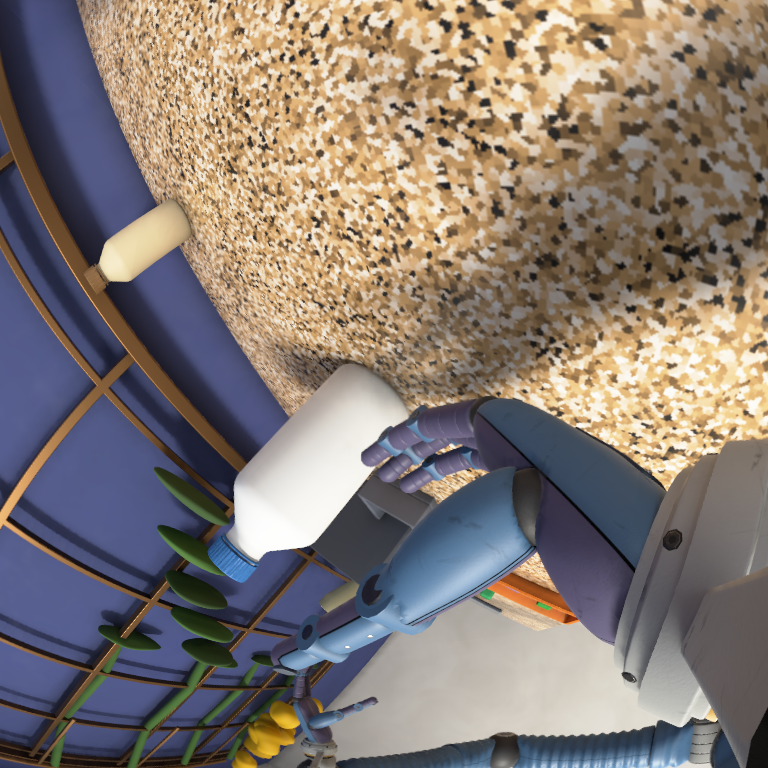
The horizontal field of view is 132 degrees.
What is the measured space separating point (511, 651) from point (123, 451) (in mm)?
2097

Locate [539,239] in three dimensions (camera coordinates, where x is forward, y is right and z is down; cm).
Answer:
(12.6, 6.8, -6.3)

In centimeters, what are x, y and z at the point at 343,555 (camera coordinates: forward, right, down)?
(52.2, -7.0, 29.8)

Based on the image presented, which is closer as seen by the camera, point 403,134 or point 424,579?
point 424,579

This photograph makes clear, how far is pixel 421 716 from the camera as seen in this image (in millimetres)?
1224

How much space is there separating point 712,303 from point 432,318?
16.0 cm

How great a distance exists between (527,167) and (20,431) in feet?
1.980

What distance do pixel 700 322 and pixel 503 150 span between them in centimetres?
11.1

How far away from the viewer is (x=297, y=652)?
0.324 ft

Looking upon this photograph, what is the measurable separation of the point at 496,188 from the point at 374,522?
21.58 inches

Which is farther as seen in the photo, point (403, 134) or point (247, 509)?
point (247, 509)

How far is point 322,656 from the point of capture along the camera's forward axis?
9.5 cm

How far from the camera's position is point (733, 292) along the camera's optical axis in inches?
2.96

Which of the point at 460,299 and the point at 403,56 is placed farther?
the point at 460,299

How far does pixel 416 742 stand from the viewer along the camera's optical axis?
1.097 metres

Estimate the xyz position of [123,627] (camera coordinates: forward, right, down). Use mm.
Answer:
(383, -514, 481)

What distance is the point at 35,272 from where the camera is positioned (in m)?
0.238

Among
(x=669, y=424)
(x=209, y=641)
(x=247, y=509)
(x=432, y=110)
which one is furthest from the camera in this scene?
(x=209, y=641)

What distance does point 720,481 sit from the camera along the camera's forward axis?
0.035m

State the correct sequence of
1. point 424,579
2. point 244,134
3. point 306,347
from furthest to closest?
point 306,347 > point 244,134 > point 424,579

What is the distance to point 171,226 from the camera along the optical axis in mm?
298

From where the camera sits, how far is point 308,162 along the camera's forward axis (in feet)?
0.548

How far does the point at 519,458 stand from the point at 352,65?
0.591 ft
